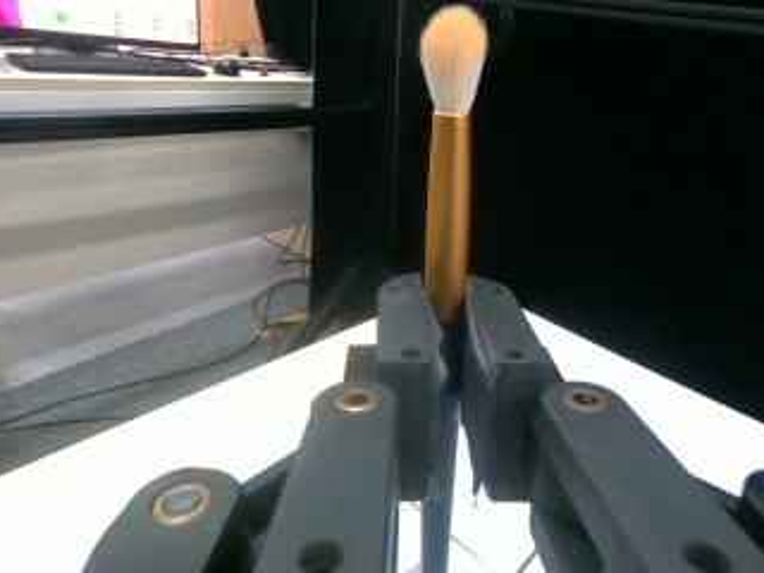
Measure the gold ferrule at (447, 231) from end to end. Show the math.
Physical size: about 3.7 cm
Endpoints: (447, 115), (447, 321)
Size in pixels = 321 - 115 = 206 px
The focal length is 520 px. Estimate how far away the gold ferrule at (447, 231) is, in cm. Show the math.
Distance from the camera = focal length * physical size / size in pixels = 520 * 3.7 / 206 = 9.3 cm
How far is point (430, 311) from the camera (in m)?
0.091
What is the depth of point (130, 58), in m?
1.385
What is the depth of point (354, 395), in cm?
7.1
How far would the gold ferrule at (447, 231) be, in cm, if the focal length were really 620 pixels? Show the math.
Distance from the camera = focal length * physical size / size in pixels = 620 * 3.7 / 206 = 11.1 cm
